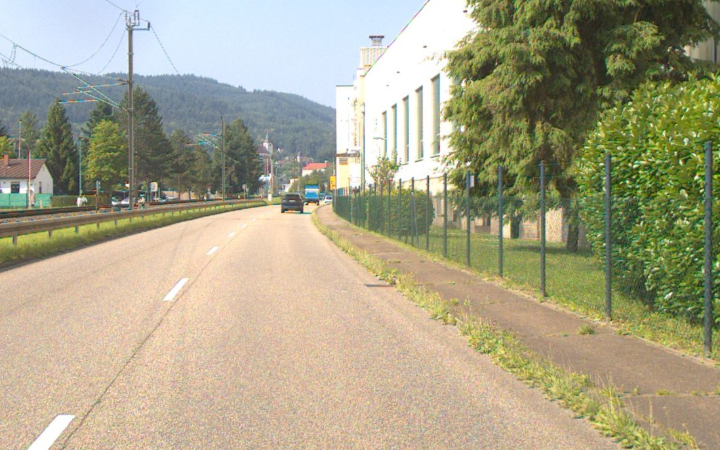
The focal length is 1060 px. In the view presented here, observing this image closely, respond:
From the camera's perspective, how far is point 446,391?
28.3ft

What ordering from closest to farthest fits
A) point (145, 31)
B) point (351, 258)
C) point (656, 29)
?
1. point (656, 29)
2. point (351, 258)
3. point (145, 31)

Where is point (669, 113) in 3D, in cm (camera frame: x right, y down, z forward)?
(338, -118, 1191)

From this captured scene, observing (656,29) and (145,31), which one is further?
(145,31)

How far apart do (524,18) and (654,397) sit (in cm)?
1172

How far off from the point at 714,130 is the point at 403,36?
56.6m

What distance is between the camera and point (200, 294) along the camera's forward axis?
53.3 ft

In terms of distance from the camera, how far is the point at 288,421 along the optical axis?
7295 millimetres

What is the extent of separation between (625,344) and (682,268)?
128 centimetres

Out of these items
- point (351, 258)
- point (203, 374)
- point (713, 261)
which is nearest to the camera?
point (203, 374)

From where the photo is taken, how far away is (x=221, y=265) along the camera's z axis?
23.1 meters

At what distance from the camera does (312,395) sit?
27.0ft

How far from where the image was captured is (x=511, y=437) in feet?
23.1

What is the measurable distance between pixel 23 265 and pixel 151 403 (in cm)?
1492

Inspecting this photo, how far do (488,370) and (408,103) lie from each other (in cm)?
5486

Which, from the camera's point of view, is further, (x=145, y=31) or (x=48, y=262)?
(x=145, y=31)

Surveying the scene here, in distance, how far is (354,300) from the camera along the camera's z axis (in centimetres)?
1603

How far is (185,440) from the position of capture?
262 inches

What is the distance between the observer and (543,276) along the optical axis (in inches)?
688

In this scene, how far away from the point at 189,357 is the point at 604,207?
18.6 feet

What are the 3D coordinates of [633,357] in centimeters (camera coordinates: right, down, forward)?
(247, 114, 988)

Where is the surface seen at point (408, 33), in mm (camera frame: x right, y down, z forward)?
(2924, -11104, 64481)

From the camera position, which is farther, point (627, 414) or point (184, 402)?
point (184, 402)
